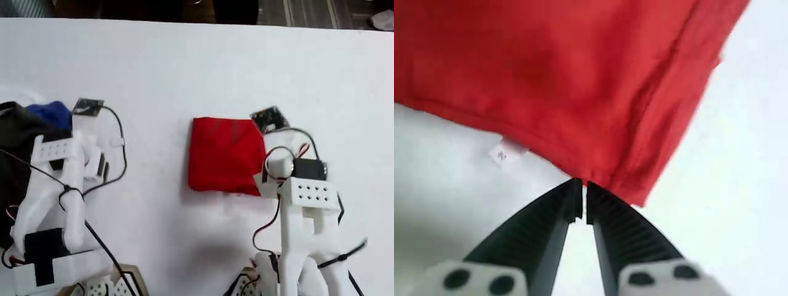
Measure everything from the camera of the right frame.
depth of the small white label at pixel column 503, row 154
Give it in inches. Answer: about 6.9 inches
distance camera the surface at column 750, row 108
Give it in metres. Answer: about 0.177 metres
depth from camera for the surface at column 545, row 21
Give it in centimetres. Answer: about 15.1 centimetres
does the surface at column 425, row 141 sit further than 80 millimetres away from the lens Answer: yes
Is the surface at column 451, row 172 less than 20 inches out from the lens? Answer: yes
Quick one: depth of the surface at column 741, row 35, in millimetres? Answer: about 164 millimetres
